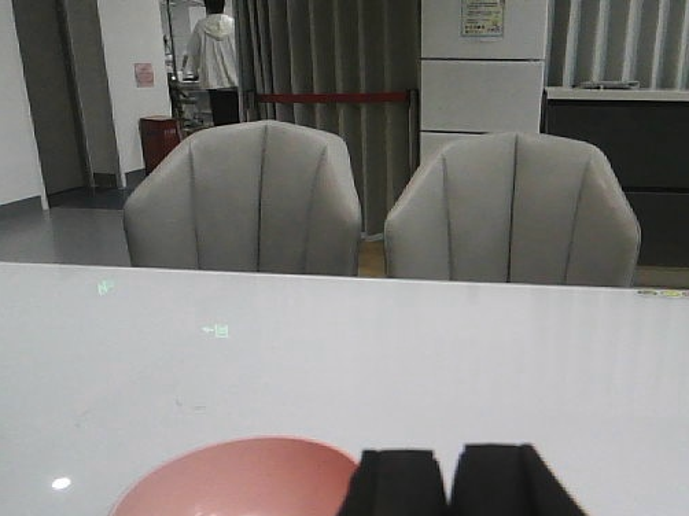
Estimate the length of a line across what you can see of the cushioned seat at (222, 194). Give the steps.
Real size ≈ 43.9 cm
Opposite edges: (135, 191), (357, 200)
Apparent size = sqrt((357 - 135)^2 + (200 - 191)^2) = 222 px
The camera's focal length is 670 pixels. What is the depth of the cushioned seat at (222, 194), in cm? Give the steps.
Depth = focal length * real size / apparent size = 670 * 43.9 / 222 = 132.5 cm
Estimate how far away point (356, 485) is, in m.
0.100
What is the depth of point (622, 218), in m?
1.217
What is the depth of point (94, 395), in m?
0.595
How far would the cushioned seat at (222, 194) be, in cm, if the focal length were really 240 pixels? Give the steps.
Depth = focal length * real size / apparent size = 240 * 43.9 / 222 = 47.5 cm
